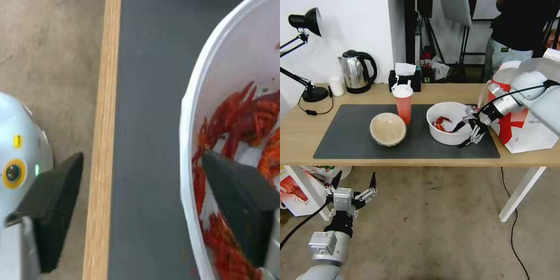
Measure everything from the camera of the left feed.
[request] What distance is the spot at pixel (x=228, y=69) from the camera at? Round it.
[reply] I'd estimate 19 cm.
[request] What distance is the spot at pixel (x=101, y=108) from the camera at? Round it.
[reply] I'd estimate 24 cm.
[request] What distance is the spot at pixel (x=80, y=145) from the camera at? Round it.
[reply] I'd estimate 104 cm.
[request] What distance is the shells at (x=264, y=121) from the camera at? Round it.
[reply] I'd estimate 20 cm.
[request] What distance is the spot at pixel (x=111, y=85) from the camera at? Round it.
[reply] I'd estimate 24 cm.
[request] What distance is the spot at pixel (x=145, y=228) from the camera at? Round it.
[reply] I'd estimate 20 cm.
